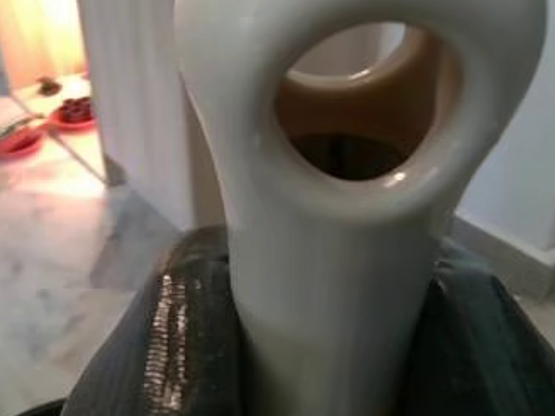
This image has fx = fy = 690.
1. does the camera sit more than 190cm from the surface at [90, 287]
No
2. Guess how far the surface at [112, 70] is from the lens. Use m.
1.282
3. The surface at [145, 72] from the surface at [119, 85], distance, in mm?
128
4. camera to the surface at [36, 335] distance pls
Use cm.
113.5
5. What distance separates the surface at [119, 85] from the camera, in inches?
50.6
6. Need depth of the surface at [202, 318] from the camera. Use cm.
6.8
